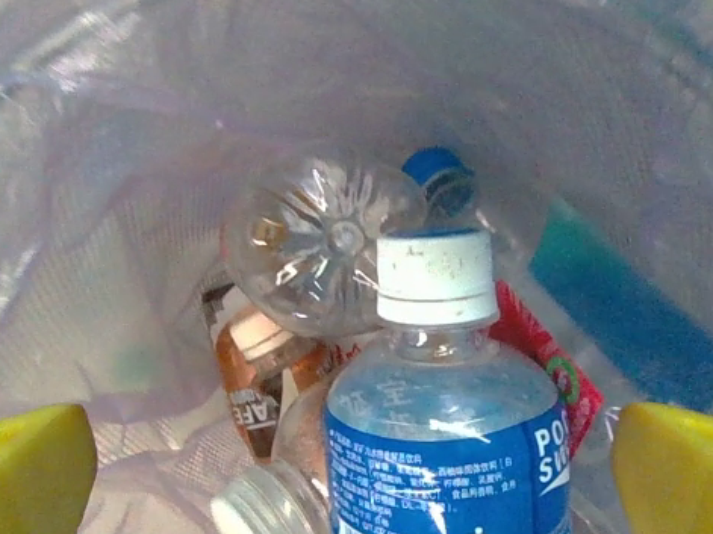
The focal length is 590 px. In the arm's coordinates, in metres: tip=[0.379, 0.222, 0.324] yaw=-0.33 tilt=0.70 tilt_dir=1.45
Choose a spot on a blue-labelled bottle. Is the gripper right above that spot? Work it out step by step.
Blue-labelled bottle: pixel (438, 450)
Going straight down, the gripper lands at: (386, 405)
Error right in the picture ≈ 0.011 m
Error up in the picture ≈ -0.009 m
Picture right, in the arm's axes = (cos(yaw), sin(yaw)) = (cos(-0.33), sin(-0.33)) = (0.946, -0.324)
Picture up, in the arm's axes = (-sin(yaw), cos(yaw)) = (0.324, 0.946)
Move = error right × picture right + error up × picture up = 0.011 × (0.946, -0.324) + (-0.009) × (0.324, 0.946) = (0.007, -0.012) m
Target = tip + move = (0.379, 0.222) + (0.007, -0.012) = (0.386, 0.210) m
Distance to move = √(0.007² + (-0.012)²) = 0.014 m
Lined up (within 0.02 m)? 0.014 < 0.02, so yes
